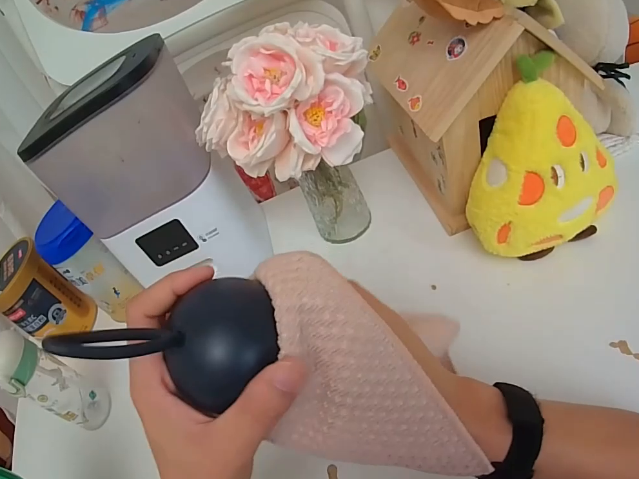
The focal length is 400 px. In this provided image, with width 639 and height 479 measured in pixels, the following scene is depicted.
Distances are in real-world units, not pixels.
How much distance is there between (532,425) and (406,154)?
0.443m

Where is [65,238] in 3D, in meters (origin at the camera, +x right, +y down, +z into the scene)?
(-0.325, -0.006, 0.435)

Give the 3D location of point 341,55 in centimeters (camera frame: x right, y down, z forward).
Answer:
(1.9, -16.5, 32.8)

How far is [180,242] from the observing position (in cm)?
43.7

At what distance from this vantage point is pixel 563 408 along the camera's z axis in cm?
19.4

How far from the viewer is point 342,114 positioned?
0.364m

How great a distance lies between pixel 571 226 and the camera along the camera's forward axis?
0.367 m

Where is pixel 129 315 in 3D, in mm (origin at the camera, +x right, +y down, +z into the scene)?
(-98, 38, 185)

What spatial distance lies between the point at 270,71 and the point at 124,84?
0.447 feet

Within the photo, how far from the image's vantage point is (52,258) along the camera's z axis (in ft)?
1.469

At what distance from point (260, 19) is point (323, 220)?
1.045ft

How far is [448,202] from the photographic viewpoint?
46.4 centimetres

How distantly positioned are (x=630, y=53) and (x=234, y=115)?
91.7cm

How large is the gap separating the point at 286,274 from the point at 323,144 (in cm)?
19.4

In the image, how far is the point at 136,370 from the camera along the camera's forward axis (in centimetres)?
18.3

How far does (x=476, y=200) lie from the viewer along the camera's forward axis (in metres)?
0.395

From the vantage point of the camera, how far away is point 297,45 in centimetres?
34.3
